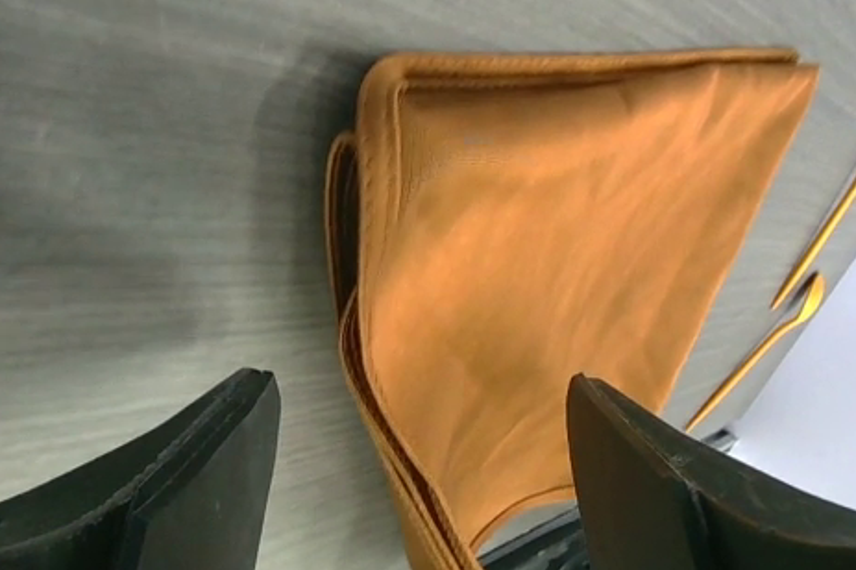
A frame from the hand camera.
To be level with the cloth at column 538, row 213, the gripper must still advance 0.07 m.
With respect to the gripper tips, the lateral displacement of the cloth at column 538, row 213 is 0.03 m right.
